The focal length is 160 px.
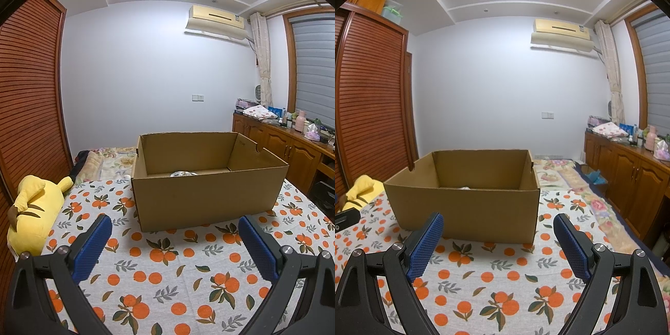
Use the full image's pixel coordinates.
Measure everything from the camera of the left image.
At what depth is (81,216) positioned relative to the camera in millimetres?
313

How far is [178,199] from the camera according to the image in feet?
0.814

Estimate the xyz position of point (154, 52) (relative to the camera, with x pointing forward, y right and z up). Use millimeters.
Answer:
(1640, -190, 1467)

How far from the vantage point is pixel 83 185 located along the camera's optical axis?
428mm

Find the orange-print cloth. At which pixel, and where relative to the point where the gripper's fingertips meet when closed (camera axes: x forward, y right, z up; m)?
[177,270], offset (0.078, 0.007, -0.122)

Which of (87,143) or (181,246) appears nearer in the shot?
(181,246)

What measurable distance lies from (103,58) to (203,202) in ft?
7.052

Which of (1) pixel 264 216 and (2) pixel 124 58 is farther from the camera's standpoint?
(2) pixel 124 58

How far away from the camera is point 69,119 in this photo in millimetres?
1829

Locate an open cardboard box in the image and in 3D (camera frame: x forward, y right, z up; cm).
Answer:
(208, 191), at (24.6, 6.5, -3.8)

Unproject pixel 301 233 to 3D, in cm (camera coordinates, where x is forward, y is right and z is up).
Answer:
(22.8, 28.8, -14.2)

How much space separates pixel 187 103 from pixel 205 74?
0.510m

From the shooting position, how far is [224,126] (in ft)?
7.403

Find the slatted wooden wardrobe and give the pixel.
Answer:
[17,116]

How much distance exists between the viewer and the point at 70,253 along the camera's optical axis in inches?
2.45

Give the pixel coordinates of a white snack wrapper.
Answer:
(183, 173)

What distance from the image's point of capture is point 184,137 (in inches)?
17.45

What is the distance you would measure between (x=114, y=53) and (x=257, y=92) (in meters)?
2.112

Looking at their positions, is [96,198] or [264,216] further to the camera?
[96,198]

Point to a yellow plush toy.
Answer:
(35,209)

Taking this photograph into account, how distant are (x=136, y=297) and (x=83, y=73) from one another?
7.458ft

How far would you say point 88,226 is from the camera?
288mm
